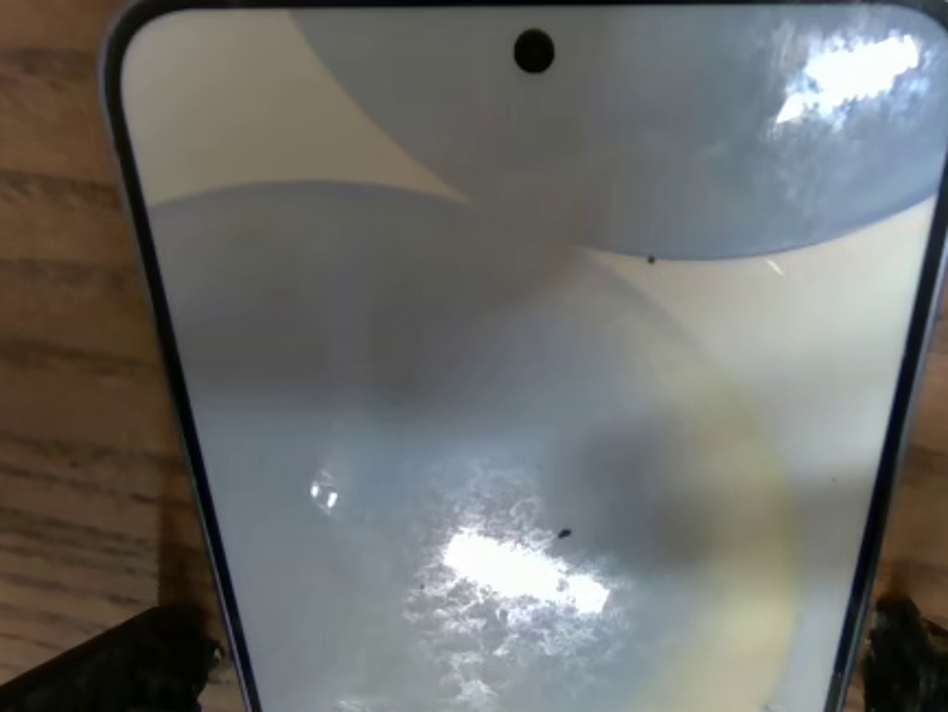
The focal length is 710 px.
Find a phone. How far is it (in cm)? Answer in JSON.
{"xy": [541, 395], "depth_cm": 7.3}
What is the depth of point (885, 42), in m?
0.061
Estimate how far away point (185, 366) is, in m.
0.073
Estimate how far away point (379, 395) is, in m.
0.073
